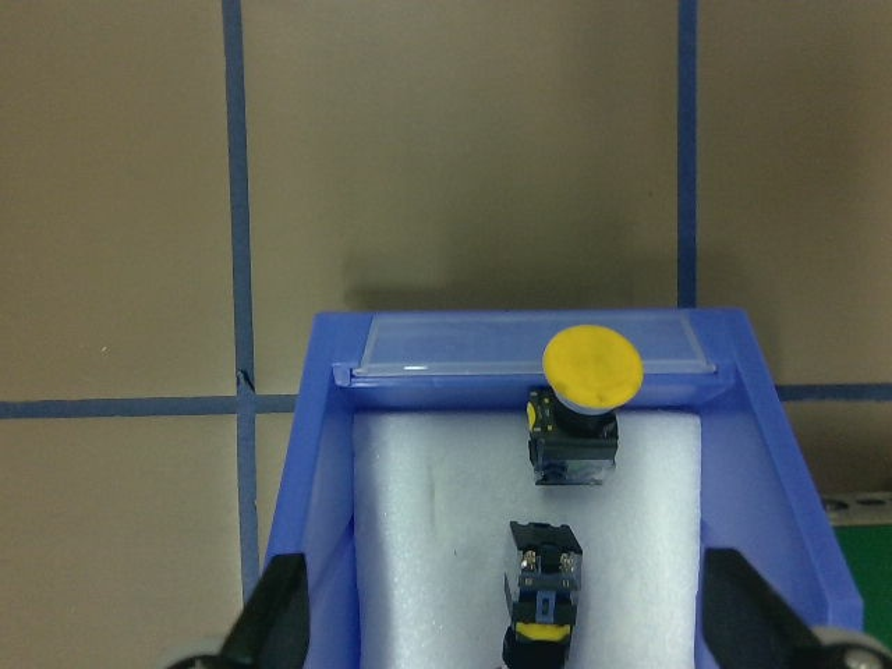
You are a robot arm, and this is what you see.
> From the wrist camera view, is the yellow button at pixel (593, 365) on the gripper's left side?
No.
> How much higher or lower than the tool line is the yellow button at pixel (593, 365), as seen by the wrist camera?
36 mm up.
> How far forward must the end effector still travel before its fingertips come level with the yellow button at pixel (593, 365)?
94 mm.
